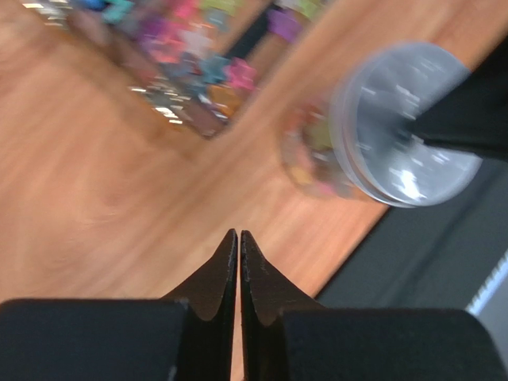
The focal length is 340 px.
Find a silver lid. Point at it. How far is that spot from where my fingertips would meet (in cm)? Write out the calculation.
Where the fingertips would meet: pixel (238, 236), depth ~ 14.9 cm
Silver lid: pixel (410, 174), depth ~ 17.6 cm
Forward = object depth - fingertip depth = 17.6 - 14.9 = 2.7 cm
Right of the fingertips ~ 8.9 cm
Down from the fingertips ~ -2.8 cm
Total distance = sqrt(forward**2 + right**2 + down**2) = sqrt(2.7**2 + 8.9**2 + (-2.8)**2) = 9.7 cm
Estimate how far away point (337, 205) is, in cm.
27.6
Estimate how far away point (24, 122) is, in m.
0.223
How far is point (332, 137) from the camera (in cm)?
18.6
